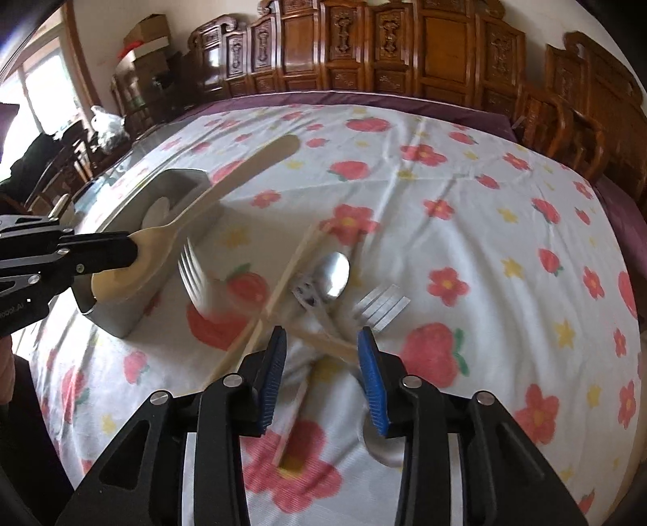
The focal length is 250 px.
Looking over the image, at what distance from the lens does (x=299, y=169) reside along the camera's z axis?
0.312 meters

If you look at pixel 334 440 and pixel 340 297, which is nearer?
pixel 334 440

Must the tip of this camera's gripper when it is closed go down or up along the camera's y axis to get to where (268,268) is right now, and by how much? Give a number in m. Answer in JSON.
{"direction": "up", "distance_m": 0.041}

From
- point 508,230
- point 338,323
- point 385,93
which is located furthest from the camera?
point 385,93

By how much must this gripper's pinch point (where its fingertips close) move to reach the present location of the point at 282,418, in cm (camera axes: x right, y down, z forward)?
(-2.8, 6.0, 1.5)

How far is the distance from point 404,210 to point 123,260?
0.806ft

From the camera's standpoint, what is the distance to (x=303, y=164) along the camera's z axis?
317 mm

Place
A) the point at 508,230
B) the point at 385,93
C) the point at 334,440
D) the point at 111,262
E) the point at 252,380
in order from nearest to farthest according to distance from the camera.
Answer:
the point at 252,380 → the point at 111,262 → the point at 334,440 → the point at 508,230 → the point at 385,93

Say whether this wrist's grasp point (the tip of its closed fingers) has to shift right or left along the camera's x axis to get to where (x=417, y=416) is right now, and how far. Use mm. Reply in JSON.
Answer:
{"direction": "right", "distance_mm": 27}

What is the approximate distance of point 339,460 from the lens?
0.406ft

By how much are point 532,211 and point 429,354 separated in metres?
0.242

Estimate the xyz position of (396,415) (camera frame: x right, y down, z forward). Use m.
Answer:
(0.023, 0.044, 0.065)

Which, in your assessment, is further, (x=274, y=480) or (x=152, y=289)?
(x=152, y=289)

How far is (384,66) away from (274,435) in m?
1.238

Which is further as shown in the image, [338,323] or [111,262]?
[338,323]

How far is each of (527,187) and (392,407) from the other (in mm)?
366

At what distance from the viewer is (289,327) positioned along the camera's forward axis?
179 millimetres

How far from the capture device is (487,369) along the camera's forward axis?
0.141 metres

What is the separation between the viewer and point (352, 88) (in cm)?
93.0

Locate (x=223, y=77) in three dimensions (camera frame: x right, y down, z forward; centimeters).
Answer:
(-64.0, -125.9, 114.5)

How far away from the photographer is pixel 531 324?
0.496 feet

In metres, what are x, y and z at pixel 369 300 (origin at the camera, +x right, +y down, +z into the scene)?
(0.036, 0.021, 0.188)

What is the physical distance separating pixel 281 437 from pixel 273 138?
16.99 inches

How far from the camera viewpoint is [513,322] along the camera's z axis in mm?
156

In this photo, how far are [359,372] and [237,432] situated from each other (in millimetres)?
109

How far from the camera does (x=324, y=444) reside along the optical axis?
0.132 m

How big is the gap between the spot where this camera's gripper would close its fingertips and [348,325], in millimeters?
52
